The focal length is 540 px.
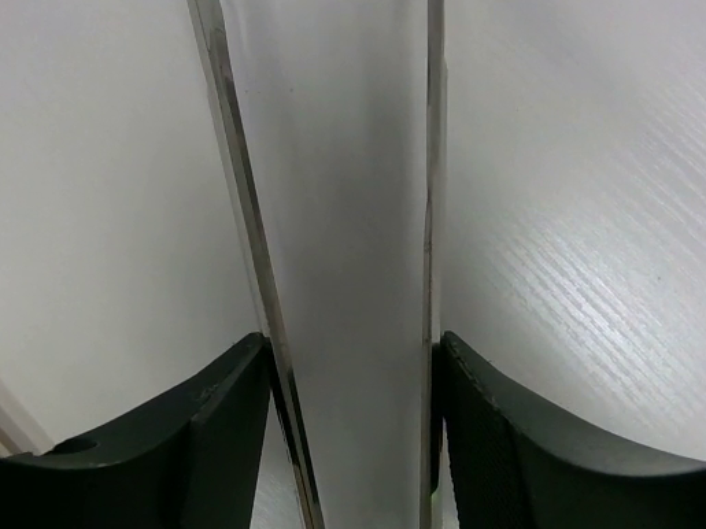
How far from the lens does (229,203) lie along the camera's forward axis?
0.151 meters

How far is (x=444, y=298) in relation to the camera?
148 mm

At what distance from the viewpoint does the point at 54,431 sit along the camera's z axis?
0.489 ft

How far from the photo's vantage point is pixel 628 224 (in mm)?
148

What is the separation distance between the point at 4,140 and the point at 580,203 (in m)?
0.165

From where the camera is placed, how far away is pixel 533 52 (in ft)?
0.496

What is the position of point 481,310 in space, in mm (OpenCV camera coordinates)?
(36, 13, 148)

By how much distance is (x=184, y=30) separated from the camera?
0.154 metres

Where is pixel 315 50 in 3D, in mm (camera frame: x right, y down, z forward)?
(-10, -61, 153)

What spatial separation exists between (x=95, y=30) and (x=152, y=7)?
0.059 ft

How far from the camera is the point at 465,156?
0.493 ft

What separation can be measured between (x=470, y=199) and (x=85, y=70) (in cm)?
11.7

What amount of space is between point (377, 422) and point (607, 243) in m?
0.081

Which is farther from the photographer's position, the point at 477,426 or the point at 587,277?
the point at 587,277

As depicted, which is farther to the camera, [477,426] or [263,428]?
[263,428]

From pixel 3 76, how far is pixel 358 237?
11.4 cm

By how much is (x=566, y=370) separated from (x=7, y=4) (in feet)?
0.629

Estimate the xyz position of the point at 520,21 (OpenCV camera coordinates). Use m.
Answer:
(0.047, -0.068, 0.152)

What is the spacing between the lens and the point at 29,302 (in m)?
0.151

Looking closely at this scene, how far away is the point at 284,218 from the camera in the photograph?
0.494 ft
